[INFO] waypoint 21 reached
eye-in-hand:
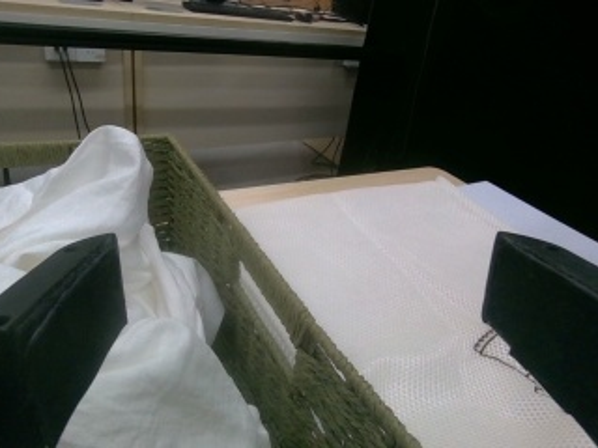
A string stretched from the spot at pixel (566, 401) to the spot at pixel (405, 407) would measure 24 centimetres.
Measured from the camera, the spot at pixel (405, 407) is 30 centimetres away.
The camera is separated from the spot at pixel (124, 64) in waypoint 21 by 131 centimetres.
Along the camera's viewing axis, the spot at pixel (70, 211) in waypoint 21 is 18 centimetres out.
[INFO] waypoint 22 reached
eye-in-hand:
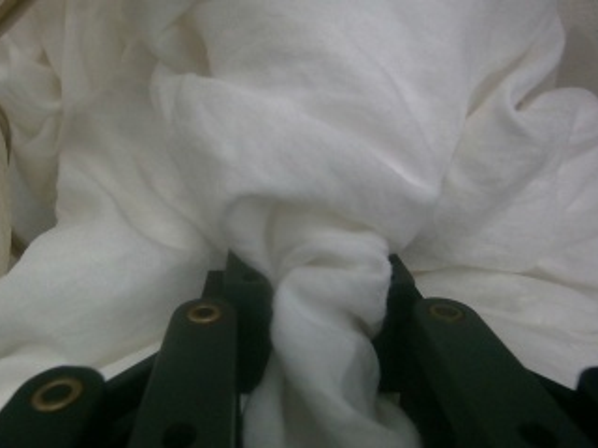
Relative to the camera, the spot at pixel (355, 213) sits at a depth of 8 centimetres.
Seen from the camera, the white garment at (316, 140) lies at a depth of 8 centimetres.
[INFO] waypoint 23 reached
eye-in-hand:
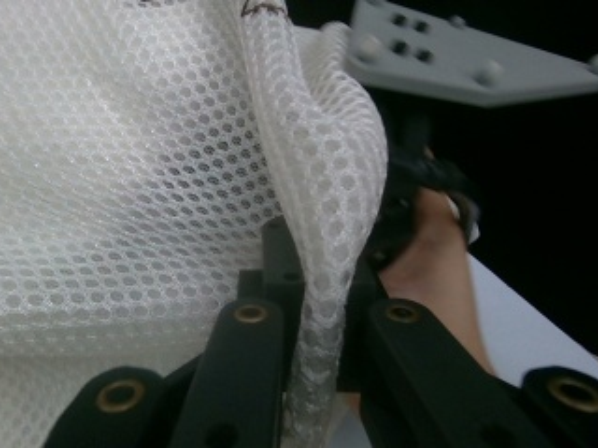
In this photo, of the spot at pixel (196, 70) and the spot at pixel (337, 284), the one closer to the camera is the spot at pixel (337, 284).
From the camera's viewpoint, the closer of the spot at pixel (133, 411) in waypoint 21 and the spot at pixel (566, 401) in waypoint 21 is the spot at pixel (566, 401) in waypoint 21.
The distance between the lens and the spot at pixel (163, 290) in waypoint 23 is 12 centimetres.
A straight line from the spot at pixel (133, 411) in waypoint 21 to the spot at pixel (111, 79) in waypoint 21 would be 144 centimetres long.
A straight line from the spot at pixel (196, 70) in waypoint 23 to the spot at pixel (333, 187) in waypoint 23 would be 12 centimetres long.
